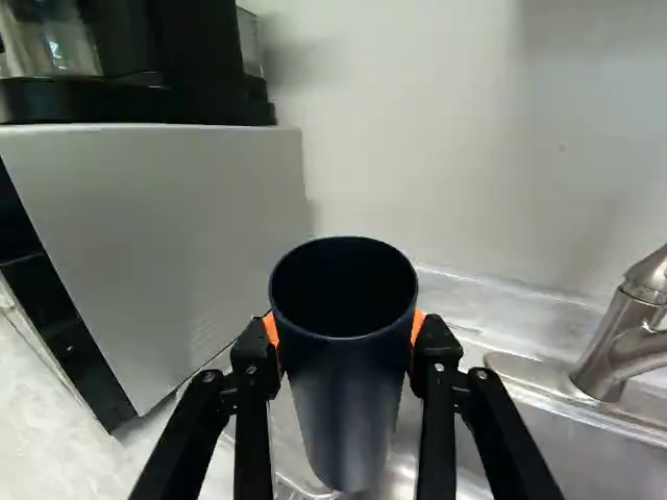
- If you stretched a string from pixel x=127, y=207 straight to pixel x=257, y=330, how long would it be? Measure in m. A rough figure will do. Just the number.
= 0.20
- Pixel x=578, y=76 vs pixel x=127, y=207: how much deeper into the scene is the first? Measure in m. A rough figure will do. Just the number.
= 0.07
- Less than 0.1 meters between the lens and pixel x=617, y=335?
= no
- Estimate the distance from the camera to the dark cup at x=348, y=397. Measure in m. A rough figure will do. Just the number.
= 0.11
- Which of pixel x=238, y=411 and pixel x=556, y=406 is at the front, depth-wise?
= pixel x=238, y=411
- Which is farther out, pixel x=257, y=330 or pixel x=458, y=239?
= pixel x=458, y=239
